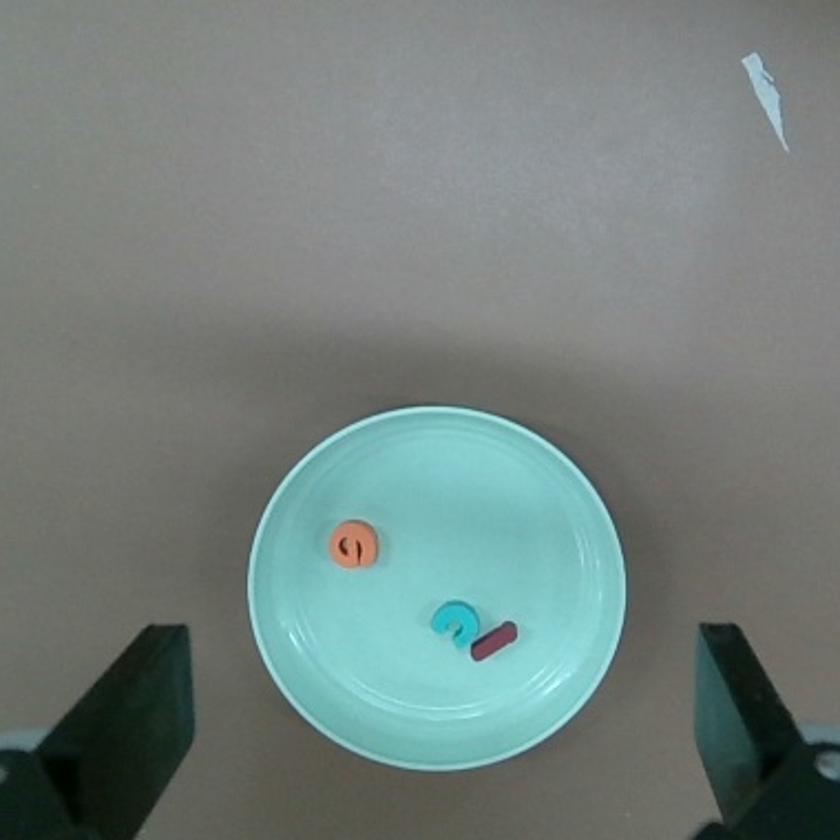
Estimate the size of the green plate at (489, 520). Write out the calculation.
Real size: about 19.7 cm
Edge pixels: (248, 588), (624, 588)
Apparent size = 624 - 248 = 376 px
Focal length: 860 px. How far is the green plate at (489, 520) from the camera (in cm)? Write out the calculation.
Depth = focal length * real size / apparent size = 860 * 19.7 / 376 = 45.1 cm
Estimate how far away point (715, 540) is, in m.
0.472
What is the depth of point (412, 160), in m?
0.455
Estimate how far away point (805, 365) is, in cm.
46.5
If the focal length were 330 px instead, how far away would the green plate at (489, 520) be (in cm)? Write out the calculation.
Depth = focal length * real size / apparent size = 330 * 19.7 / 376 = 17.3 cm
